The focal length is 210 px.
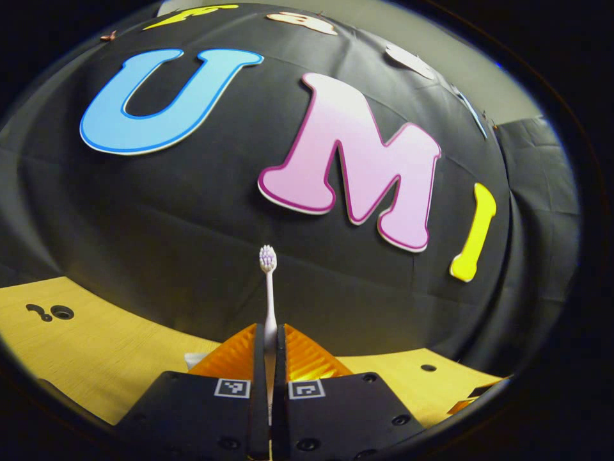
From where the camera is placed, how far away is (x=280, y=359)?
0.269ft

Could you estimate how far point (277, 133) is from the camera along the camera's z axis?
272 millimetres

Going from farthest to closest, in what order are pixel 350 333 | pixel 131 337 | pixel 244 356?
pixel 350 333 → pixel 131 337 → pixel 244 356

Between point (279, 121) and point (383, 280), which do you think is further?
point (383, 280)

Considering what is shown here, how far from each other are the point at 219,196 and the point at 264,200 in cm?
6.4

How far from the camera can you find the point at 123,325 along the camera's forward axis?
22.2 centimetres

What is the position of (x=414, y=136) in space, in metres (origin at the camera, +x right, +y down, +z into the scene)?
(0.242, -0.226, 0.354)

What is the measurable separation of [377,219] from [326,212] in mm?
96

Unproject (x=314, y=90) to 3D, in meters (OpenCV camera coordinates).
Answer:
(0.028, -0.277, 0.282)

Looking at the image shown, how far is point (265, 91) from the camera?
0.257m

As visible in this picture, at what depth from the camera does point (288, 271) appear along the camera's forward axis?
1.022 feet

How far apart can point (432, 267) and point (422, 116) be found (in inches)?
15.87

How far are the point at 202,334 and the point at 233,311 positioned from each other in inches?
3.86

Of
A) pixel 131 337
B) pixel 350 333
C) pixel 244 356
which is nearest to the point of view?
pixel 244 356

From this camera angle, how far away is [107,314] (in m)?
0.216

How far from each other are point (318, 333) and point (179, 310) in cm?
26.6

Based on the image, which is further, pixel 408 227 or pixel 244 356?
pixel 408 227

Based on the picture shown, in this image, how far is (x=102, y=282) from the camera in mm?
228

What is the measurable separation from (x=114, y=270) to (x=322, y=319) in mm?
398

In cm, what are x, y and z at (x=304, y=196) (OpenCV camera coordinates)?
(-0.3, -5.5, 29.4)

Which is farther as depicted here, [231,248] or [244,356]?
[231,248]

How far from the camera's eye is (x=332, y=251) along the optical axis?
0.325 meters

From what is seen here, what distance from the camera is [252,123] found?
259mm
